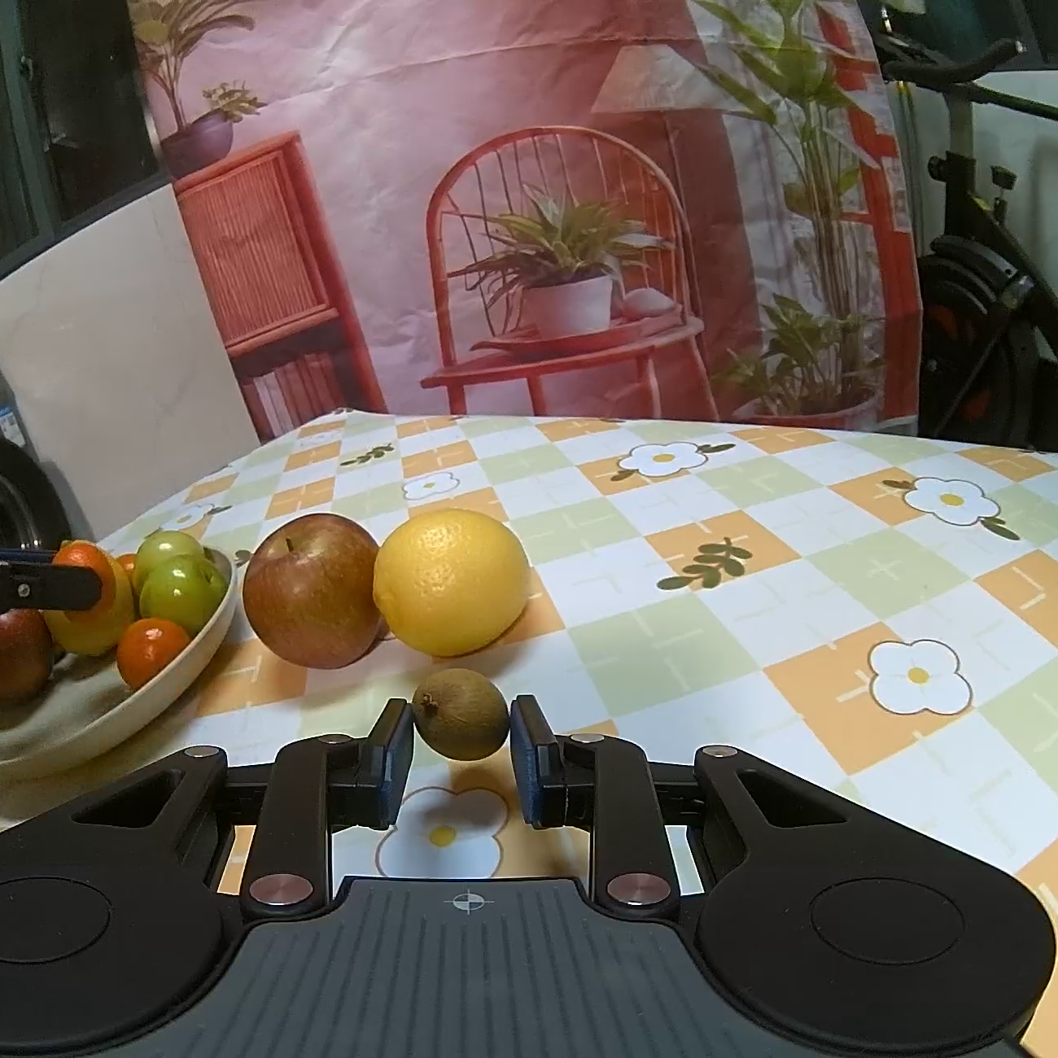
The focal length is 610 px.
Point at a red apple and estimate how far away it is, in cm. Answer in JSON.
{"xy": [306, 592], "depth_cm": 22.6}
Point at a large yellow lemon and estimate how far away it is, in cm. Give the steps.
Pixel: (450, 585)
Edges: (373, 583), (527, 583)
Apparent size = 527 - 373 = 154 px
Actual size ≈ 5.7 cm
Depth = focal length * actual size / apparent size = 610 * 5.7 / 154 = 22.6 cm
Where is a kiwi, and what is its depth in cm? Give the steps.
Pixel: (459, 710)
Edges: (460, 669), (460, 759)
Apparent size = 759 - 669 = 90 px
Actual size ≈ 2.3 cm
Depth = focal length * actual size / apparent size = 610 * 2.3 / 90 = 15.6 cm
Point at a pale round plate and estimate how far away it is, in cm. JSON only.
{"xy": [80, 692], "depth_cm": 28.0}
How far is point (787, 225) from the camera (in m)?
0.79
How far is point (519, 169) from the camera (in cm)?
74.2
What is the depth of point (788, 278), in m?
0.83
